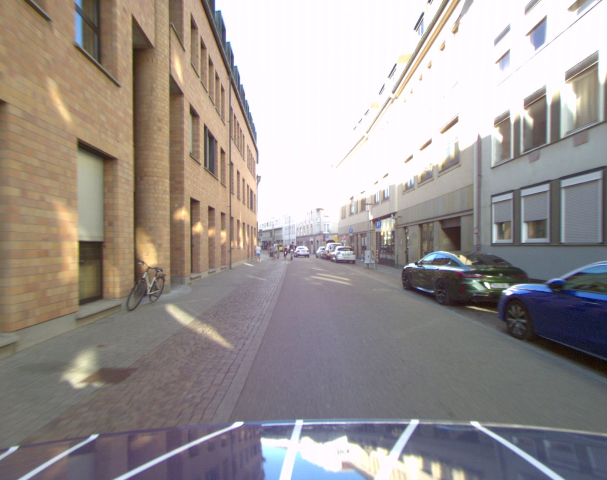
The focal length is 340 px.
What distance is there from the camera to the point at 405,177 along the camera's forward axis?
2281 centimetres

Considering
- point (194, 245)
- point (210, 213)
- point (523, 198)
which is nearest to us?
point (523, 198)

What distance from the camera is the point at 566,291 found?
4632 mm

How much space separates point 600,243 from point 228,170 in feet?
61.8

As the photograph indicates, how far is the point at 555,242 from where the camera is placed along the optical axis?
8.96 meters

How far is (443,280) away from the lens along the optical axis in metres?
8.63

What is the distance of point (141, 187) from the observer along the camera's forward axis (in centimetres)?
1000

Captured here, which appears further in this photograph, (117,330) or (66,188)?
(117,330)

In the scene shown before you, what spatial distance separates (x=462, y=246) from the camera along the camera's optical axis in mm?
14181

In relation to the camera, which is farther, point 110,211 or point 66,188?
point 110,211

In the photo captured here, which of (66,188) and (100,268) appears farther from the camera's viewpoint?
(100,268)

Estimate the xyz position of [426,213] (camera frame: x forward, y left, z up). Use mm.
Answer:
(18500, -6581, 1376)

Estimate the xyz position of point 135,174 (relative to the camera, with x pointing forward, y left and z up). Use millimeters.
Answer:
(10039, 4973, 1906)

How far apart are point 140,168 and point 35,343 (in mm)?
6153

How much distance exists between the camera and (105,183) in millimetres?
7524

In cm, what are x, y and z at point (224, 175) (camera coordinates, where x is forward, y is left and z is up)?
(2101, 488, 395)

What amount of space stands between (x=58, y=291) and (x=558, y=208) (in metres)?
11.3

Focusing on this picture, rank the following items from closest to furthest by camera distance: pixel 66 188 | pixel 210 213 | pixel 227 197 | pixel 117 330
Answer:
1. pixel 66 188
2. pixel 117 330
3. pixel 210 213
4. pixel 227 197

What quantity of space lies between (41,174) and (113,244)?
8.22 ft

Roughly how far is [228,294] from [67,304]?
19.6ft

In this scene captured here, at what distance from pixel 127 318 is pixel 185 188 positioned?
21.6ft

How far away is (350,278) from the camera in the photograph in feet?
53.4

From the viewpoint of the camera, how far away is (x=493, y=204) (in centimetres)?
1189
